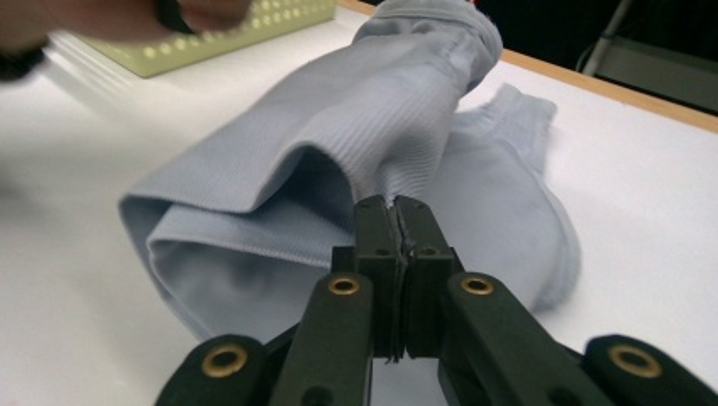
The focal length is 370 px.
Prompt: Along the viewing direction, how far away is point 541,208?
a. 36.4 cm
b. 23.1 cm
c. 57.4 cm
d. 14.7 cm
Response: b.

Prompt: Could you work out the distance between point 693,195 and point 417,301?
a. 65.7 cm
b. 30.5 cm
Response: b.

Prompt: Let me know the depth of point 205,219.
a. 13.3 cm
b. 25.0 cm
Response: a.

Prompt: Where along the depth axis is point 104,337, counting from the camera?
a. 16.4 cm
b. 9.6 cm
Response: a.

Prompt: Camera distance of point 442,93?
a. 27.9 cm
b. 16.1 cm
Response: b.

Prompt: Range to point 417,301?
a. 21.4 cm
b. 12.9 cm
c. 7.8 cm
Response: c.

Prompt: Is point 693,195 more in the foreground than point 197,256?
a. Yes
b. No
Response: b.

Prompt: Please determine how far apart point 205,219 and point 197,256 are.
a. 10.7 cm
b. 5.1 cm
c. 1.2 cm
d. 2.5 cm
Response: b.

